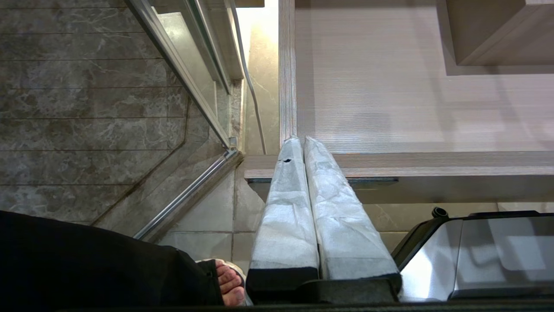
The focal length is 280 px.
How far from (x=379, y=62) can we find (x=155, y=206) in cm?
45.6

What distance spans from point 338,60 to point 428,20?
0.465 feet

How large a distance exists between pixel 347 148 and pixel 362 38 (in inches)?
6.26

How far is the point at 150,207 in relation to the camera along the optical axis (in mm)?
534

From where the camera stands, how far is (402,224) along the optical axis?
54.6cm

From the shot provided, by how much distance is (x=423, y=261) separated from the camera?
0.324 m

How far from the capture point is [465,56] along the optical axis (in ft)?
1.149

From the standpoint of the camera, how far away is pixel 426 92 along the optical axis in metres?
0.361

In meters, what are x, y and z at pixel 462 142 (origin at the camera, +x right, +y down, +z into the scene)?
(0.232, -0.020, 0.344)

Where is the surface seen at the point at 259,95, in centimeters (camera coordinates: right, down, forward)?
(-3.4, -13.7, 61.6)

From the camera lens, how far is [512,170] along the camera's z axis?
0.163 m

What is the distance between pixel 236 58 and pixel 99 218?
0.400 meters

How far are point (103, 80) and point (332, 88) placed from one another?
52.5 centimetres

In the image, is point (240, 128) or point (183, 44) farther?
point (240, 128)

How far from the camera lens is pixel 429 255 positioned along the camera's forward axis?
1.069ft

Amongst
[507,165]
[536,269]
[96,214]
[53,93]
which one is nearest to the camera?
[507,165]

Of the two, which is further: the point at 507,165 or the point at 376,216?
the point at 376,216

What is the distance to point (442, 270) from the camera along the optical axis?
1.051 ft

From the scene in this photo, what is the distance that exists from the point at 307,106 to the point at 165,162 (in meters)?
0.343

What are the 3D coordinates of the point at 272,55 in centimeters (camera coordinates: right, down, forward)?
(-0.5, -23.1, 63.0)

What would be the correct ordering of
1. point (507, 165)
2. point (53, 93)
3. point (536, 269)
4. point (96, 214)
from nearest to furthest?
point (507, 165)
point (536, 269)
point (96, 214)
point (53, 93)

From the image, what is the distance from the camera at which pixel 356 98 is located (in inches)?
14.24

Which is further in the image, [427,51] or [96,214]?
[96,214]
